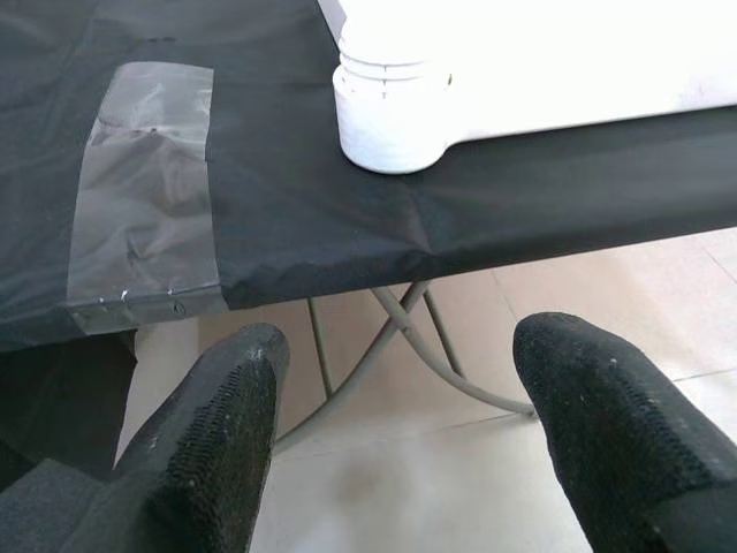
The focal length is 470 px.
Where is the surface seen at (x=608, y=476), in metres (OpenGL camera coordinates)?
(0.035, -0.030, -0.068)

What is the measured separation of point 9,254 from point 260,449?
0.624 ft

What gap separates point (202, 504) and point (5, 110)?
12.76 inches

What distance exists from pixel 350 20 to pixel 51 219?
0.167m

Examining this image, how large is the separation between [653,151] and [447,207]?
0.385ft

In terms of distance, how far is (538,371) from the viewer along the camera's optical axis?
0.093 meters

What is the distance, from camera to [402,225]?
0.691 feet

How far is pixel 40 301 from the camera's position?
19.4 centimetres

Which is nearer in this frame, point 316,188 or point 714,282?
point 316,188

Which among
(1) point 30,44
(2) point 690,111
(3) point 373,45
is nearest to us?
(3) point 373,45

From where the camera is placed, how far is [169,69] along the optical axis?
0.309 meters

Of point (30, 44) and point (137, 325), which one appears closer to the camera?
point (137, 325)

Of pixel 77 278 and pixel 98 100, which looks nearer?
pixel 77 278

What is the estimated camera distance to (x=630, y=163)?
232mm

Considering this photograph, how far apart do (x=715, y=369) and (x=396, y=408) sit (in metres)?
0.616

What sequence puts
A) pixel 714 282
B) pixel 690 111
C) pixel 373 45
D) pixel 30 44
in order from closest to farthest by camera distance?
pixel 373 45, pixel 690 111, pixel 30 44, pixel 714 282

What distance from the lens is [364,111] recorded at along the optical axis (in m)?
0.209

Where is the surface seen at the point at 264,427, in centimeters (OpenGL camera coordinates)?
(-1.9, -2.8, -8.4)

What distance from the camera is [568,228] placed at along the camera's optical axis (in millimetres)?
206

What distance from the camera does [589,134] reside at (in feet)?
0.819

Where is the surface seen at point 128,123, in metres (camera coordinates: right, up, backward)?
(-0.139, 0.088, -0.267)

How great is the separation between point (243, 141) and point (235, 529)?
0.222 m

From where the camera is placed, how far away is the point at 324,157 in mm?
244
